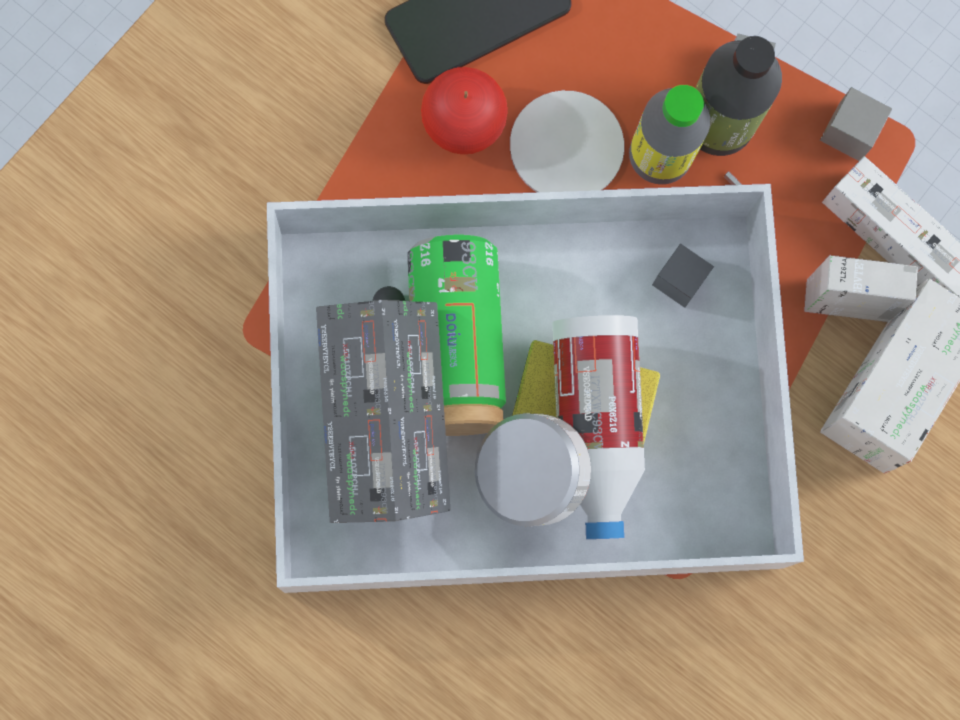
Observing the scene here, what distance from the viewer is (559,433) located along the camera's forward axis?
1.243 meters

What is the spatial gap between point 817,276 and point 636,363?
0.178 m

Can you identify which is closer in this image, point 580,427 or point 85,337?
point 580,427

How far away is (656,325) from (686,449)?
10.6 cm

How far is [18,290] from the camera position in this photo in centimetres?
136.3

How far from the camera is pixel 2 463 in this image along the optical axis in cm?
133.4

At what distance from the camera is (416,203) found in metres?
1.312

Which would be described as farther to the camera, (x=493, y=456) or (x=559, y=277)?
(x=559, y=277)

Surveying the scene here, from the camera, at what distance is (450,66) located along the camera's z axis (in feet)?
4.613

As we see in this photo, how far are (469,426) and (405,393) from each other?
0.282 ft

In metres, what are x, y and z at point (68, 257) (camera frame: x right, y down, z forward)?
(-0.339, -0.084, 1.370)

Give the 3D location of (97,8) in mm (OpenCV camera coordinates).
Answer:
(-532, -489, 2312)

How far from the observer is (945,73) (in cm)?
234.4

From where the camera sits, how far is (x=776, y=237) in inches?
54.98

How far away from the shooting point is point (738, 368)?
137.0 centimetres

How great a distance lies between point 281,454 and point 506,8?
0.436m
